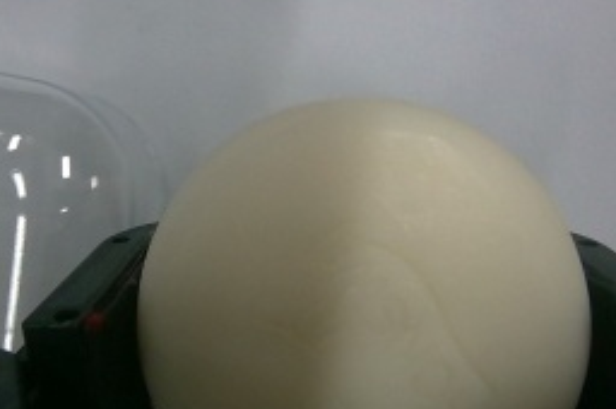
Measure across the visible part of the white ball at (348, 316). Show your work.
Physical span ≈ 6.3 cm
Edge pixels: (140, 316), (588, 316)
Span in the image = 588 - 140 = 448 px
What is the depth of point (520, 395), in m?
0.068
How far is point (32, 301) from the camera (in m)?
0.123
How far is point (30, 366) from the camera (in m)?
0.067
